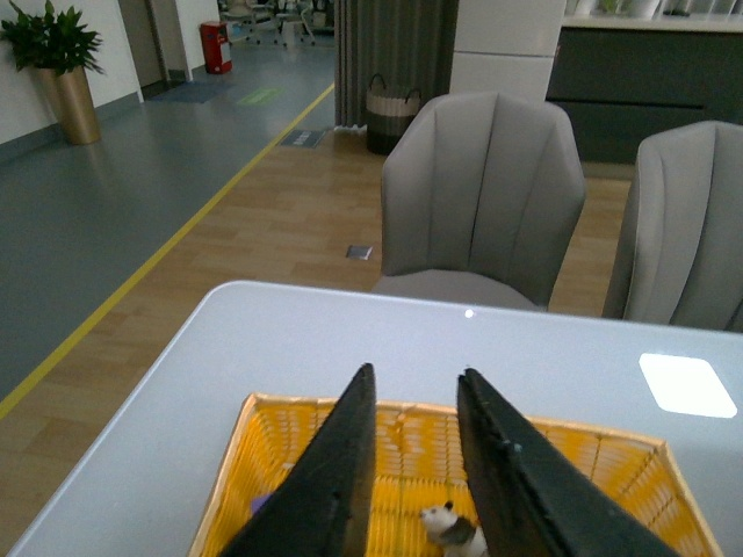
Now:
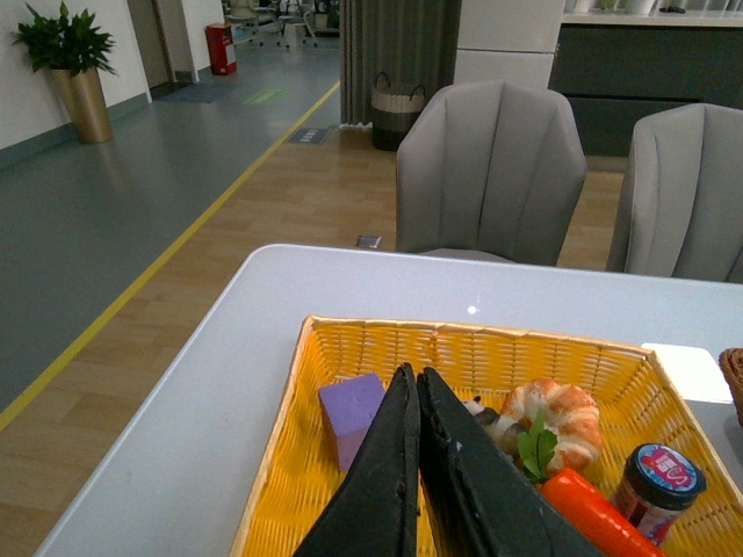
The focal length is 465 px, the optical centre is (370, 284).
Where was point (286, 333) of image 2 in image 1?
[236, 396]
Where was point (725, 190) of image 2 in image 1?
[738, 217]
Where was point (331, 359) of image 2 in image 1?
[277, 445]
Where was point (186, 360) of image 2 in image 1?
[115, 432]
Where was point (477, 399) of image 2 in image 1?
[449, 505]
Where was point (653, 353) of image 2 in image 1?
[663, 445]
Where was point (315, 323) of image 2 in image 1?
[258, 402]
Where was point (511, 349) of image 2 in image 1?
hidden
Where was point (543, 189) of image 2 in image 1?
[539, 213]
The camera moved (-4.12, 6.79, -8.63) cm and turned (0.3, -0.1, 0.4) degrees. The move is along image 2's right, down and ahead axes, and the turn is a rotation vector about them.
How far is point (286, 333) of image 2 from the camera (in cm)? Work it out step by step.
Match in image 1: (236, 396)
Lens distortion: small
Without the rotation = (236, 396) rotated by (-0.3, 0.1, -0.4) degrees = (238, 399)
Disparity in y = 399 − 333 = 66 px
Pixels from centre = 399 − 284 = 115 px
Depth = (focal length × move down − pixels from centre × move ahead) ÷ disparity = (465 × 6.79 − 115 × (-8.63)) ÷ 66 = (3157.35 − (-992.45)) ÷ 66 = 4149.8 ÷ 66 = 62.9 cm
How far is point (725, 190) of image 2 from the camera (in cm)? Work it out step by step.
Match in image 1: (738, 217)
Lens distortion: small
Without the rotation = (738, 217) rotated by (-0.3, 0.1, -0.4) degrees = (739, 217)
Disparity in y = 217 − 190 = 27 px
Pixels from centre = 217 − 284 = -67 px
Depth = (focal length × move down − pixels from centre × move ahead) ÷ disparity = (465 × 6.79 − (-67) × (-8.63)) ÷ 27 = (3157.35 − 578.21) ÷ 27 = 2579.14 ÷ 27 = 95.5 cm
